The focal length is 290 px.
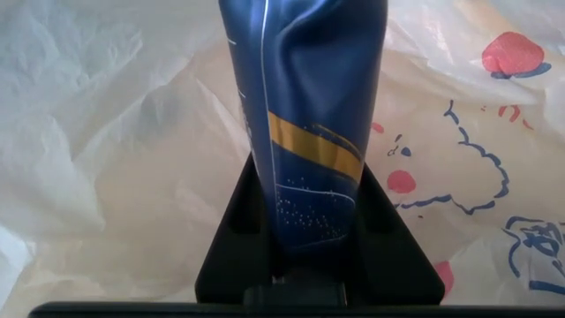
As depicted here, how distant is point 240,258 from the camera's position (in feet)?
0.23

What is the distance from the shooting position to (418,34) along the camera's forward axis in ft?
0.52

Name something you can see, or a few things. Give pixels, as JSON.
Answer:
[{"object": "pouch", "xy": [305, 132]}]

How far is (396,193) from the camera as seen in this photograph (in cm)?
16.8

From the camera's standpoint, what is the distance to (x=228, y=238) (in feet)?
0.25

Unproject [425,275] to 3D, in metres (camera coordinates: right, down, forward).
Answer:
(0.034, 0.028, 0.068)

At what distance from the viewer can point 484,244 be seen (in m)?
0.14

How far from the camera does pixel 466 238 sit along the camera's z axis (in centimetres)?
14.2

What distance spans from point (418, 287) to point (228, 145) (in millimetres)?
131

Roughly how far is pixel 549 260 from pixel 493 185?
0.04 m

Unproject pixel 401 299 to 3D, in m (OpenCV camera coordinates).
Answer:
(0.027, 0.031, 0.064)

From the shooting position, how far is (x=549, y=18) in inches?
5.31

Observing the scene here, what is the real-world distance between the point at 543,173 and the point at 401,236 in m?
0.14

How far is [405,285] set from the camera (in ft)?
0.21

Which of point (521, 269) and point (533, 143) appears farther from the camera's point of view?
point (533, 143)

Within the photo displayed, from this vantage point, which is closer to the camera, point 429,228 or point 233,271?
point 233,271

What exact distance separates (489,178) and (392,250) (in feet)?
0.43
